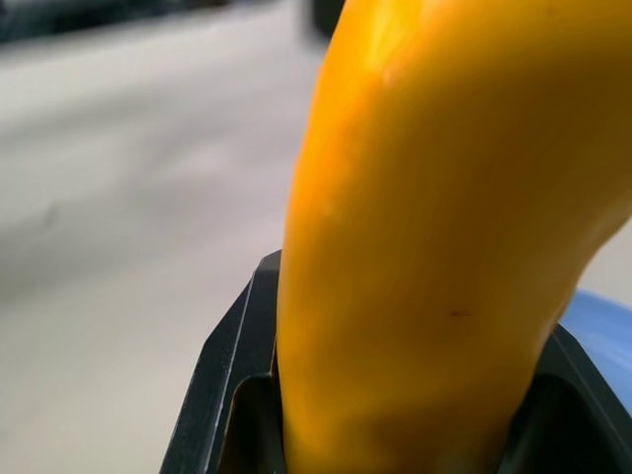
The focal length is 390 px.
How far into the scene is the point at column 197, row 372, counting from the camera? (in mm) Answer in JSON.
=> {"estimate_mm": 59}
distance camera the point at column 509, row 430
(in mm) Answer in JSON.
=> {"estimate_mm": 60}
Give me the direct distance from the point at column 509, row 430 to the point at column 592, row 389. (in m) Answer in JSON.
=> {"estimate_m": 0.014}
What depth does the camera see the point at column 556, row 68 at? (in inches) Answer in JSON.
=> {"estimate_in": 1.7}
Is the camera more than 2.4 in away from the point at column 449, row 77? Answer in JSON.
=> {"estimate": false}
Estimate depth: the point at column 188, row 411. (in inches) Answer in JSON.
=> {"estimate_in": 2.1}
